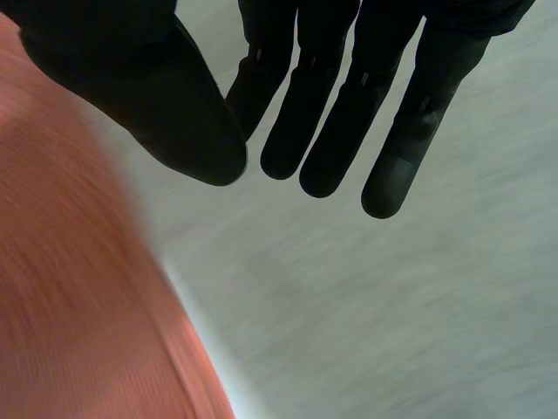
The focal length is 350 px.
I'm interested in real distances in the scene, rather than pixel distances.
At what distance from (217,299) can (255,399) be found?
0.569 ft

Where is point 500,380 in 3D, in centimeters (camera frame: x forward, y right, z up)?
(51.7, 34.1, -26.3)

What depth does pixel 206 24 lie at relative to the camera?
1.837ft

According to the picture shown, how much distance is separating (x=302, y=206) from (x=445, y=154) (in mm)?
234

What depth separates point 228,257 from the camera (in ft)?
1.84

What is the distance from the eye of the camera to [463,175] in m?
0.52

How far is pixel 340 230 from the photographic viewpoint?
21.35 inches

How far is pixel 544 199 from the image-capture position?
502mm

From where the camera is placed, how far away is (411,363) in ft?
1.75

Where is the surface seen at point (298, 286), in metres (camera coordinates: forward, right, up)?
(0.549, 0.036, -0.128)

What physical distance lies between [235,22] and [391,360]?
1.947 ft

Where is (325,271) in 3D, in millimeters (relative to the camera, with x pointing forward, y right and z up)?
(545, 79, -103)

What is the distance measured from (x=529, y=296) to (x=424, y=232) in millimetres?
181

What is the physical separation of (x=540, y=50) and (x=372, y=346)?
0.52m

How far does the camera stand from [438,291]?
0.53 m

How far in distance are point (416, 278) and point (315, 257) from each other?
0.16m

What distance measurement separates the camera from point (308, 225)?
547 millimetres

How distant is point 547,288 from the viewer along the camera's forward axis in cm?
50.9
